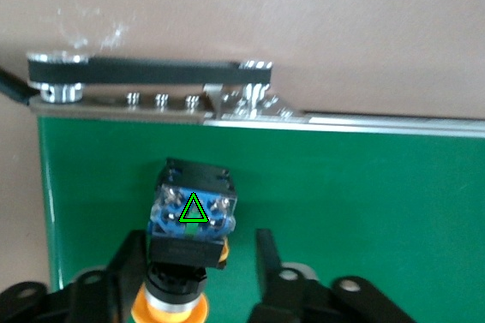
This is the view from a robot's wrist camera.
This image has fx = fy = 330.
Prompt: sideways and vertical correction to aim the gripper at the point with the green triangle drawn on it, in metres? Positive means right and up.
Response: -0.001, +0.031

